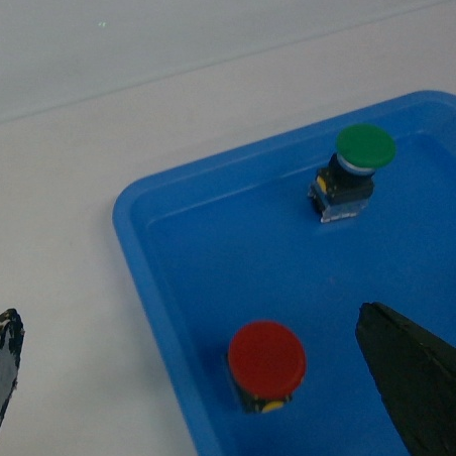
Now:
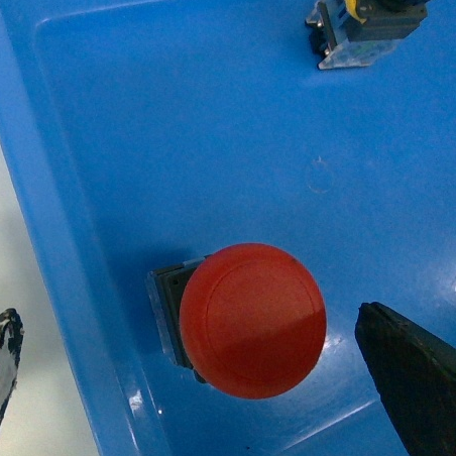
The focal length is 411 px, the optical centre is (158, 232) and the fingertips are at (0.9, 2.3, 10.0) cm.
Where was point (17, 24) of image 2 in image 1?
[139, 226]
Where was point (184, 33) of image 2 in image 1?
[234, 215]
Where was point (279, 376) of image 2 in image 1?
[283, 379]
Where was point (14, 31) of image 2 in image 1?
[138, 230]
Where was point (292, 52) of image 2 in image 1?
[303, 214]
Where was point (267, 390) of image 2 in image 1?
[277, 387]
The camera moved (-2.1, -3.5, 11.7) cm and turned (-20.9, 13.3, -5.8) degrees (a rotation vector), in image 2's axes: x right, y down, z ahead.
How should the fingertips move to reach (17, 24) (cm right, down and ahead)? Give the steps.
In image 1: (139, 226)
Lens distortion: small, but the shift is too small to rely on once the turn is undone
Depth by eye ~ 16.9 cm
Right of the camera ~ -5.9 cm
Down from the camera ~ -8.7 cm
Offset = (right, down, depth) - fingertips = (-5.9, -8.7, 16.9) - (0.9, 2.3, 10.0) = (-6.8, -11.0, 6.9) cm
Between the fingers? no
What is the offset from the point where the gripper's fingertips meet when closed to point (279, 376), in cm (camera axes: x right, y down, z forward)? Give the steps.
In image 1: (283, 379)
Lens distortion: small
With the camera's turn undone = (283, 379) rotated by (20.9, -13.3, 5.8) degrees = (172, 226)
Parallax in y = 226 - 376 = -150 px
Pixels from centre = 226 - 232 = -6 px
Depth = (focal length * move down - pixels from centre * move ahead) / parallax = (411 * (-3.5) - (-6) * 11.7) / (-150) = (-1438.5 - (-70.2)) / (-150) = -1368.3 / (-150) = 9.1 cm
Right of the camera = (x - centre x) * depth / focal length = (279 - 158) * 9.1 / 411 = 2.7 cm
Down from the camera = (y - centre y) * depth / focal length = (376 - 232) * 9.1 / 411 = 3.2 cm
Offset = (right, down, depth) - fingertips = (2.7, 3.2, 9.1) - (0.9, 2.3, 10.0) = (1.8, 0.9, -0.9) cm
Between the fingers? yes
